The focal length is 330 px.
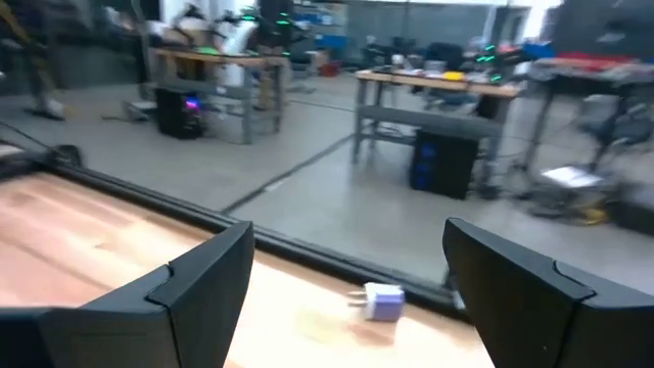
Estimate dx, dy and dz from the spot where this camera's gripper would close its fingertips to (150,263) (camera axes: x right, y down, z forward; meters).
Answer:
(-0.216, 0.074, 0.277)

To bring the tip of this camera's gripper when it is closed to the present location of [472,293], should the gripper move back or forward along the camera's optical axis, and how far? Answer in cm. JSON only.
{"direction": "back", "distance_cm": 2.0}

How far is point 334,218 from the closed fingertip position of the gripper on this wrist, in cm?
208.3

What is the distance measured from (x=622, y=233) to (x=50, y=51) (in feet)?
17.931

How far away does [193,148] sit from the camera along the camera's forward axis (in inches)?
126.53

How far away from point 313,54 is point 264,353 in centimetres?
507.2

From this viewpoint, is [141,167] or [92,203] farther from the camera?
[141,167]

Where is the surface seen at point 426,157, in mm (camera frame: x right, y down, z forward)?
(776, -202, 2569)

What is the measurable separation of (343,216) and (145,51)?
129.78 inches

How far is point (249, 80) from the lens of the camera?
3351mm

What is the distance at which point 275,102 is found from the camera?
12.666ft

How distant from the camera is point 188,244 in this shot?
42.5 cm

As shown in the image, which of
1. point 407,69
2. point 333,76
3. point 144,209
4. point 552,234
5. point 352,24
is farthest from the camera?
point 333,76

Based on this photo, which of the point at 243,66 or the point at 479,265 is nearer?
the point at 479,265

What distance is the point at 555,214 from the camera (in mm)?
2336

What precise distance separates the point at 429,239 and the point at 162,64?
3132 mm

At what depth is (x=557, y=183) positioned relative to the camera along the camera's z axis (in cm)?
248.7

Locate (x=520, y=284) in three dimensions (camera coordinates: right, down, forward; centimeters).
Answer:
(4.2, 2.2, 7.1)

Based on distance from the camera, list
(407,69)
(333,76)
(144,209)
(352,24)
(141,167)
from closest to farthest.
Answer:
(144,209) < (141,167) < (407,69) < (352,24) < (333,76)

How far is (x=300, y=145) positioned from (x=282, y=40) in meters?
1.106

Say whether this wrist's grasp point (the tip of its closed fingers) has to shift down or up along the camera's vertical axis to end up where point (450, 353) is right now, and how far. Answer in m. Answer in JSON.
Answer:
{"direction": "down", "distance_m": 0.138}

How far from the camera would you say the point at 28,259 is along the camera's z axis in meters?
0.376

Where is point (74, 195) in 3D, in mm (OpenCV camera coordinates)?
(-395, 18, 516)

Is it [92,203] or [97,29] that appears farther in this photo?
[97,29]

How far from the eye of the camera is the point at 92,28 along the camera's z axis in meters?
3.766

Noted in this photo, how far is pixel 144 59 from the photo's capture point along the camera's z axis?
3.934m

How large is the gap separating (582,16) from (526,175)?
1.210 meters
